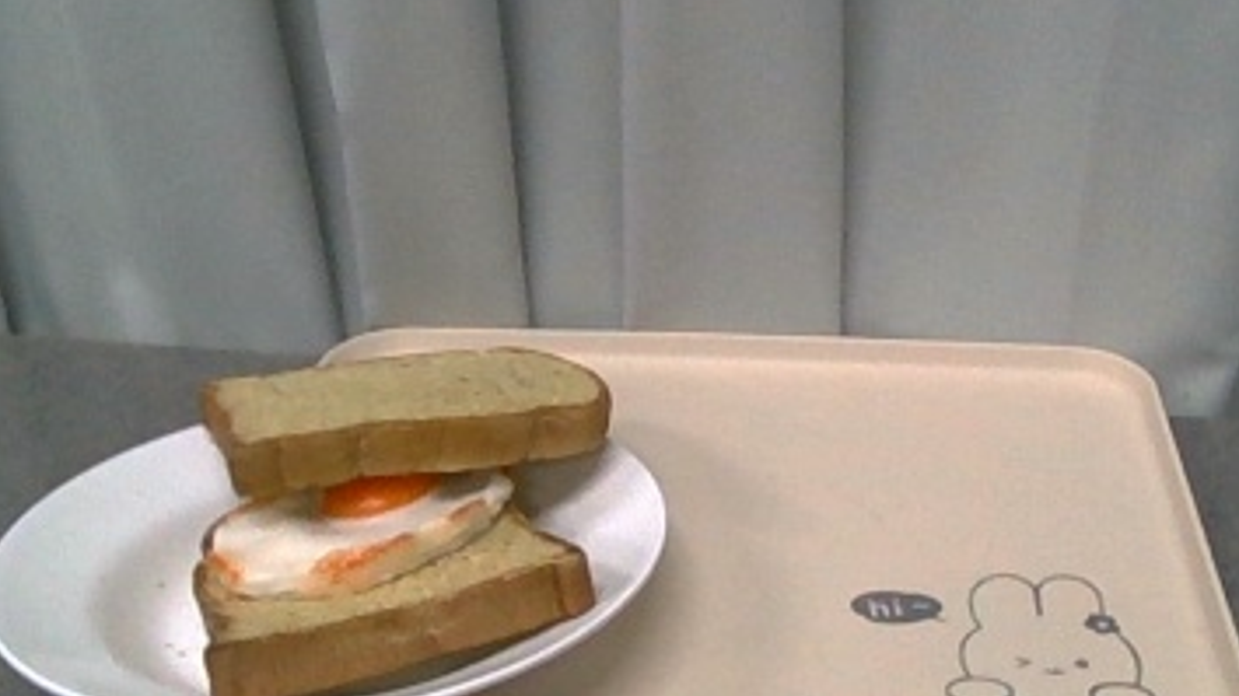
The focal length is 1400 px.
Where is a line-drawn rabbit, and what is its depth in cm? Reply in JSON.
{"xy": [1044, 645], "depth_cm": 48.3}
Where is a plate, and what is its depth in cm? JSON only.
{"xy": [85, 585], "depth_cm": 48.0}
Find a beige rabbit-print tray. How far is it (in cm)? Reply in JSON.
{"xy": [936, 543], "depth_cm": 53.5}
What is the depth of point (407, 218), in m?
0.630
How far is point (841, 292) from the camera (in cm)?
64.5
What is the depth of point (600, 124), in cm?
61.3
